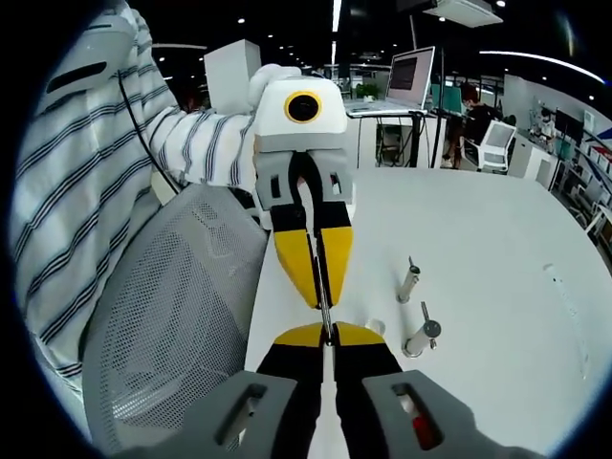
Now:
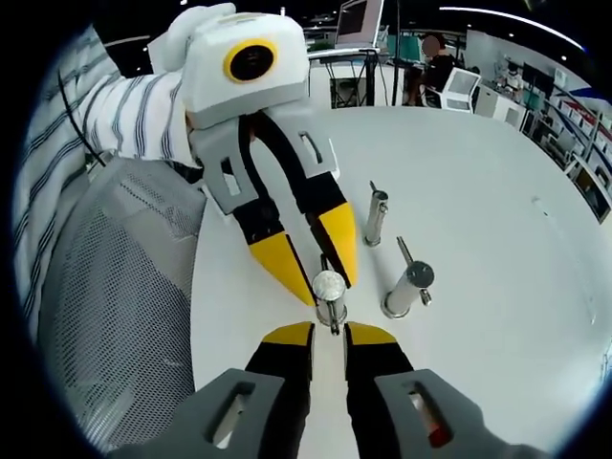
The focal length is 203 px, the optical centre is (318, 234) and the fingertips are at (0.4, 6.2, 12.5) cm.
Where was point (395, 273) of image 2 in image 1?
[415, 326]
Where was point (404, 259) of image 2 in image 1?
[423, 317]
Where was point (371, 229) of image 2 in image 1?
[404, 291]
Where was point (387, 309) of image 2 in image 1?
[406, 350]
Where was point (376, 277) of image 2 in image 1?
[401, 326]
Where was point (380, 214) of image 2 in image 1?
[412, 283]
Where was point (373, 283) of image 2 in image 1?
[398, 330]
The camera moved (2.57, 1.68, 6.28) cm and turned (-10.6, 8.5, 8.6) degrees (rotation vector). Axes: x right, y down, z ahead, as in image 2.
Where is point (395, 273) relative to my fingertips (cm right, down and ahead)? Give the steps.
In image 1: (415, 326)
Lens distortion: too large to triangulate
Estimated depth ≈ 18.1 cm
Right of the camera ≈ 7.3 cm
Down from the camera ≈ 3.8 cm
Offset = (right, down, depth) - fingertips = (7.3, 3.8, 18.1) - (0.4, 6.2, 12.5) = (6.9, -2.4, 5.6) cm
If I closed now, would that point be between the fingertips? no
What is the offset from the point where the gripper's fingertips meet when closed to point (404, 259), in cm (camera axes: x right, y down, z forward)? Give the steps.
In image 1: (423, 317)
Lens distortion: too large to triangulate
Estimated depth ≈ 18.9 cm
Right of the camera ≈ 8.5 cm
Down from the camera ≈ 2.6 cm
Offset = (right, down, depth) - fingertips = (8.5, 2.6, 18.9) - (0.4, 6.2, 12.5) = (8.1, -3.6, 6.4) cm
If I closed now, would that point be between the fingertips? no
